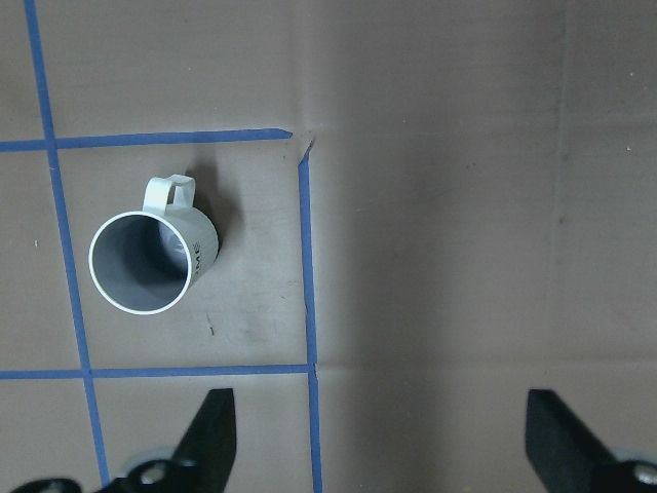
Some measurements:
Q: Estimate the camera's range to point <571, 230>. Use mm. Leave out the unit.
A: 458
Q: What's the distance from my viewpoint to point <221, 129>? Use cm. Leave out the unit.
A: 44.1
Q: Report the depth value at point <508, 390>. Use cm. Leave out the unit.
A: 49.5
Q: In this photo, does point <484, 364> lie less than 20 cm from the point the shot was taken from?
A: No
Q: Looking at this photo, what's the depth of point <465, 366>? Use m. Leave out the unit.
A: 0.489
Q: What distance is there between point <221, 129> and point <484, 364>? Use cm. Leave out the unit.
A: 34.6
